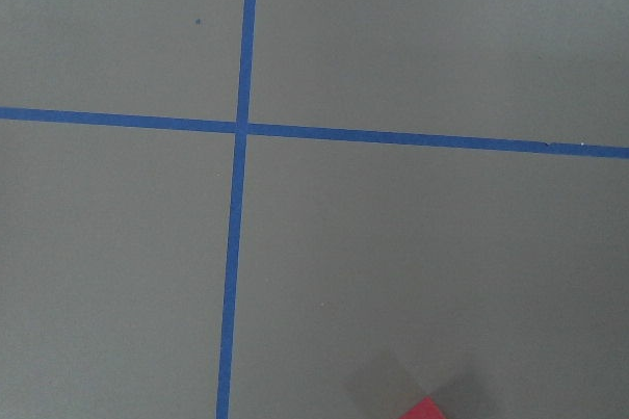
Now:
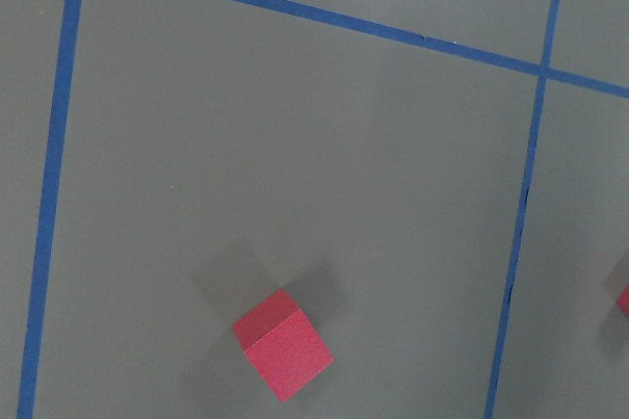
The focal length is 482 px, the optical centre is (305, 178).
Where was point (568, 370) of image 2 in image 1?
out of view
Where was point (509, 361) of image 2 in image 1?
out of view
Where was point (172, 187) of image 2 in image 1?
[322, 305]
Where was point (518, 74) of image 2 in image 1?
out of view
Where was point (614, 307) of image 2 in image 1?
out of view
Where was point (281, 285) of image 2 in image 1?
[428, 393]
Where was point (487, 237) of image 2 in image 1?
out of view
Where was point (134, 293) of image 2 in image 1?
[297, 400]
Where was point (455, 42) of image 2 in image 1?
[583, 143]
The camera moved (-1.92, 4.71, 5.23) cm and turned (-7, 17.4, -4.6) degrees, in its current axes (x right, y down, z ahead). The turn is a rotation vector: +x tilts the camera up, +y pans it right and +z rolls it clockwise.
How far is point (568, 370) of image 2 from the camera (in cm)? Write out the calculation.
Same point in image 1: out of view, so can't triangulate
Depth by eye ~ 50.2 cm
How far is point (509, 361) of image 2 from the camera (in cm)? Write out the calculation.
Same point in image 1: out of view, so can't triangulate
Depth by eye ~ 47.4 cm
